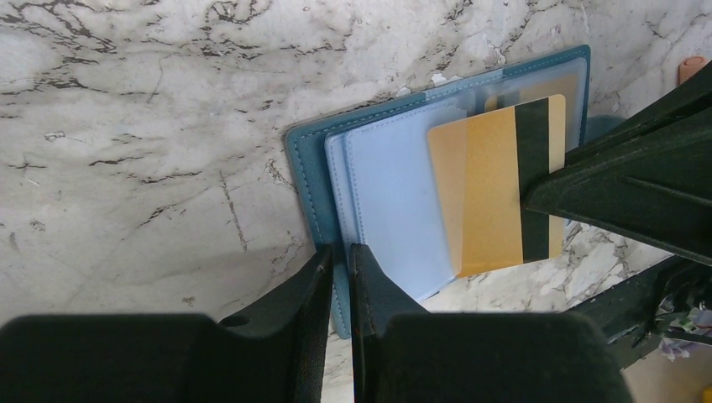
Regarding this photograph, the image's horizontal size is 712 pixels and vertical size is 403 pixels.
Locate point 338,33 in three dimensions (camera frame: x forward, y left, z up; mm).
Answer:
(124, 7, 59)

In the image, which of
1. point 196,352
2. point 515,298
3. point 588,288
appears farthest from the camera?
point 588,288

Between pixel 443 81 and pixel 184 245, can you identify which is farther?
pixel 443 81

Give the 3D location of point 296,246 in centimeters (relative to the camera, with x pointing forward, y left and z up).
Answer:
(14.6, 2.5, -1.6)

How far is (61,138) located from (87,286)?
47mm

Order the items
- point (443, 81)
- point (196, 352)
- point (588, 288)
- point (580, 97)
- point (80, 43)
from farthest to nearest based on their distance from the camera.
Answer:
point (588, 288) > point (580, 97) > point (443, 81) > point (80, 43) > point (196, 352)

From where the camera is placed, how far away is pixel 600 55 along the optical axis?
0.190m

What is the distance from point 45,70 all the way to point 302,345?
0.096 meters

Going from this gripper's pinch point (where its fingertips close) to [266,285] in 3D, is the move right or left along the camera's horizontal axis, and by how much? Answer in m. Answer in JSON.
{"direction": "left", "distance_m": 0.030}

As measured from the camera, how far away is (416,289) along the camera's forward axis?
176mm

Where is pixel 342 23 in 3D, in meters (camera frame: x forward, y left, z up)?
(0.123, 0.006, 0.062)

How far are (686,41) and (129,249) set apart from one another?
316 mm

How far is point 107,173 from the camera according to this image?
0.107 m

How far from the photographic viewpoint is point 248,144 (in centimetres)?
12.3

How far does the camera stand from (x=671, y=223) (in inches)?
5.83

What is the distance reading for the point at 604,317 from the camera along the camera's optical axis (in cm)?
31.4

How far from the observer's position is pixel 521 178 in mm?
160

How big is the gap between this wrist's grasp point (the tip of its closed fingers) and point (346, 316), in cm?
3.7

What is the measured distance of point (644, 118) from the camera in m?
0.146

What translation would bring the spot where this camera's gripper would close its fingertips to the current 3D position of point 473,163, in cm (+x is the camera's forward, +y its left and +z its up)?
(0.7, -5.6, 3.7)

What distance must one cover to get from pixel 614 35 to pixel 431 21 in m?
0.119

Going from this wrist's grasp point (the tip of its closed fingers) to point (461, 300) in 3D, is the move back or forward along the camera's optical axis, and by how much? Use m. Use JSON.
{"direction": "forward", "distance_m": 0.060}

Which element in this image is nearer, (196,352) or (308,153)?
(196,352)

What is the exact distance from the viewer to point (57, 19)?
0.297 ft

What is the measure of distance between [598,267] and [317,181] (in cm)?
24.6

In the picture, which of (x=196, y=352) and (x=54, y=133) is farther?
(x=54, y=133)

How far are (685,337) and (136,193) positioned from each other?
1.683ft
